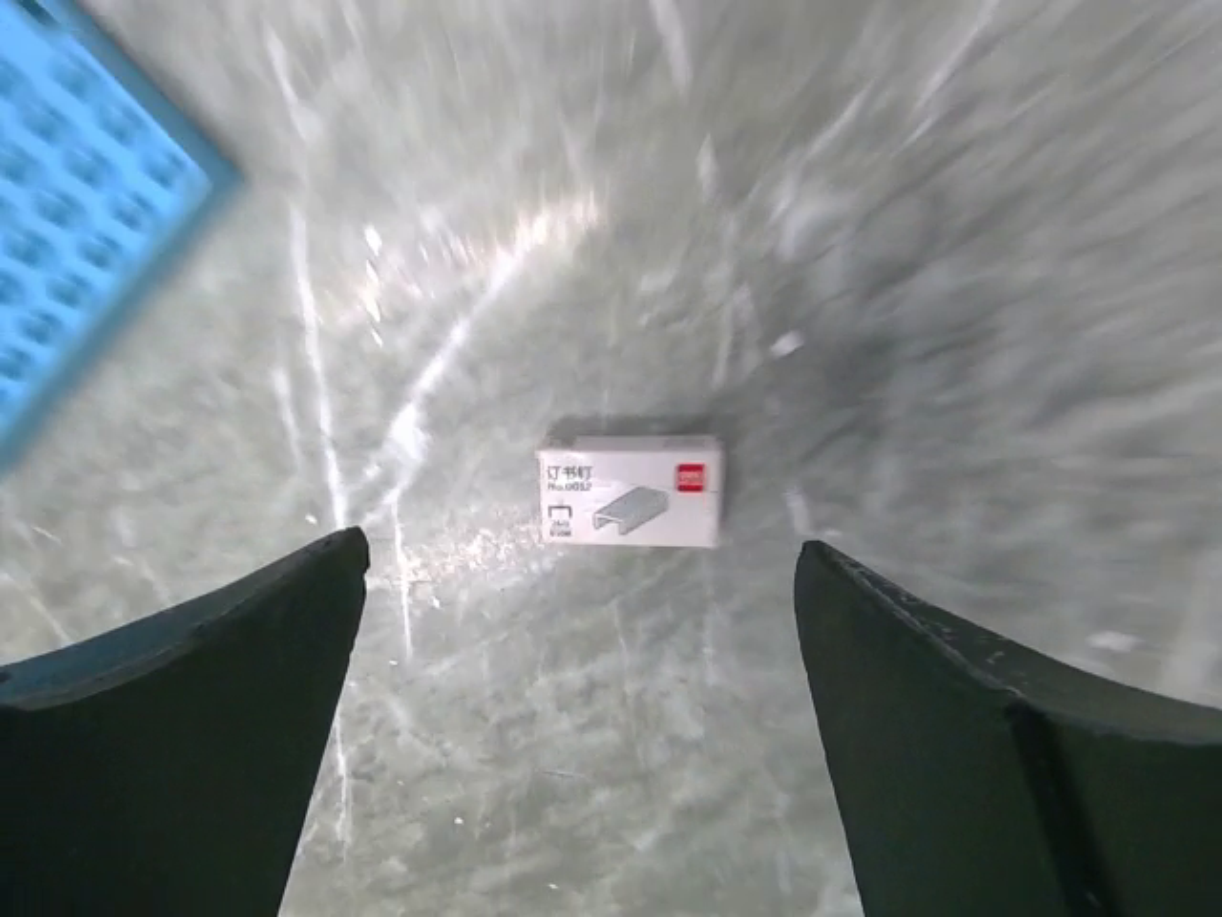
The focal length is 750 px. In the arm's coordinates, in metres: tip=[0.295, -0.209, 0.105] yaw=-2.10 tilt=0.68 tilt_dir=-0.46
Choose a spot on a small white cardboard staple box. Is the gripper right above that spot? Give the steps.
Small white cardboard staple box: at (646, 491)
Spot straight below the gripper: (604, 472)
Offset right in the image ~ 0.012 m
Offset up in the image ~ -0.005 m
Image right, in the arm's axes = (cos(yaw), sin(yaw)) = (cos(-2.10), sin(-2.10)) = (-0.505, -0.863)
Image up, in the arm's axes = (-sin(yaw), cos(yaw)) = (0.863, -0.505)
Move = offset right * image right + offset up * image up = 0.012 * (-0.505, -0.863) + (-0.005) * (0.863, -0.505) = (-0.010, -0.008) m
Goal = tip + move = (0.295, -0.209) + (-0.010, -0.008) = (0.285, -0.217) m
Length of the move = sqrt((-0.010)**2 + (-0.008)**2) = 0.013 m
Lined up (within 0.02 m)? 0.013 < 0.02, so yes
